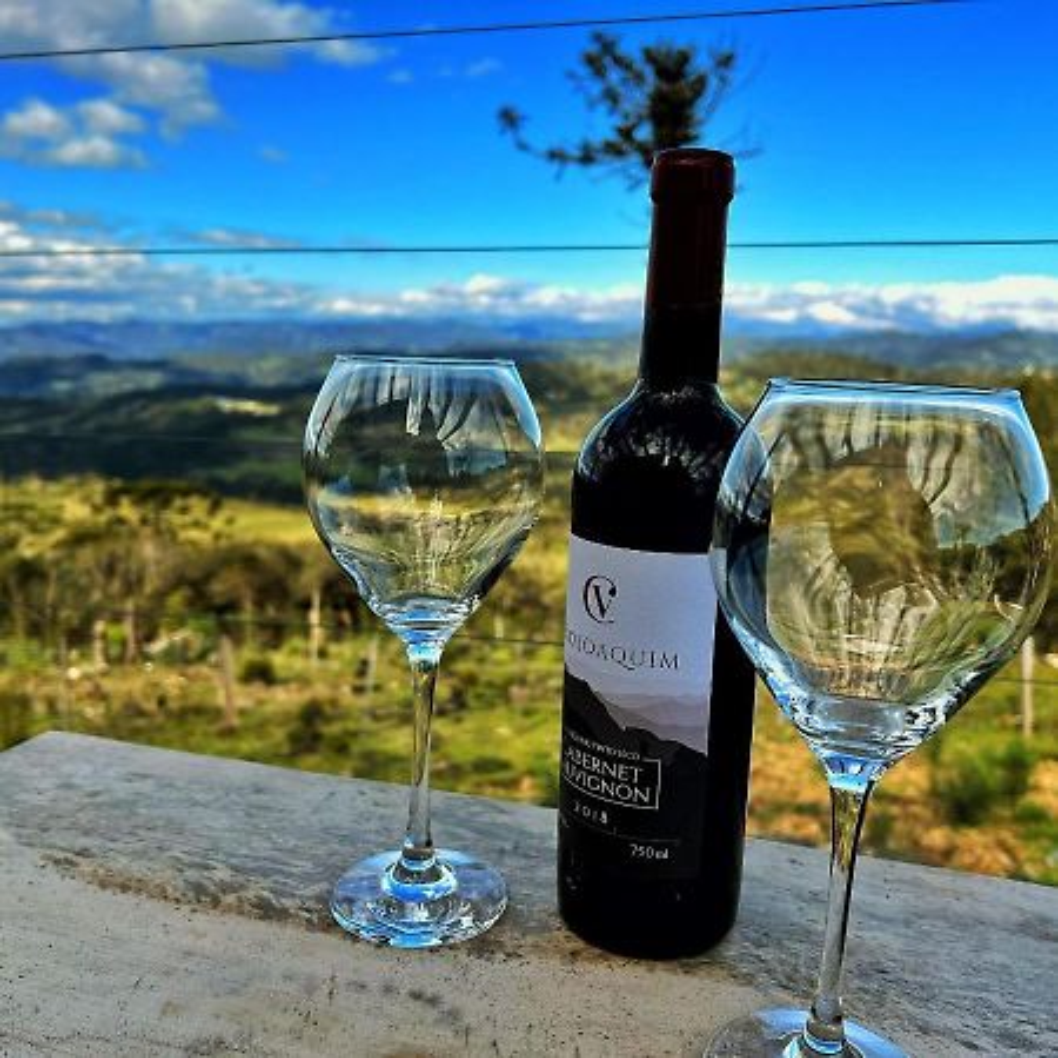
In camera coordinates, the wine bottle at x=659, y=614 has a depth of 0.578 metres.
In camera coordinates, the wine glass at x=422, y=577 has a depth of 0.624 metres.
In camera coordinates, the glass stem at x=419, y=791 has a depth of 0.659 metres.
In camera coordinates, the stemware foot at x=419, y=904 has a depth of 0.642 metres.
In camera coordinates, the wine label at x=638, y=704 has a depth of 0.587 metres.
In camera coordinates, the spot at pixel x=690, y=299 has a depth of 0.587 metres.
